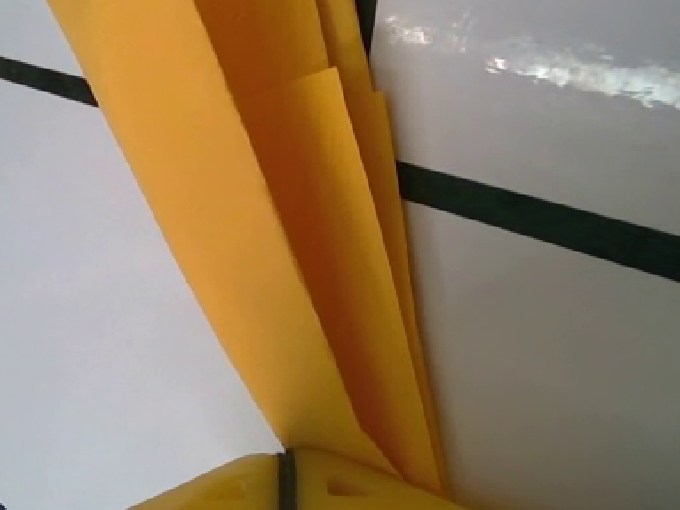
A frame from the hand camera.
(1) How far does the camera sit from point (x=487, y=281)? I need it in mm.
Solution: About 75 millimeters.
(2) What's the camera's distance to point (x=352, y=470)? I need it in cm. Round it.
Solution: About 8 centimeters.
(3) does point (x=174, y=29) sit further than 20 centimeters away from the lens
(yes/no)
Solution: No.
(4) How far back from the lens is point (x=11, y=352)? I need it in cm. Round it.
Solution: About 14 centimeters.
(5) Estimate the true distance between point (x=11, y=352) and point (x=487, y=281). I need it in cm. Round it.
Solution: About 11 centimeters.
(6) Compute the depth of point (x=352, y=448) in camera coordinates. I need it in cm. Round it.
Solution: About 9 centimeters.
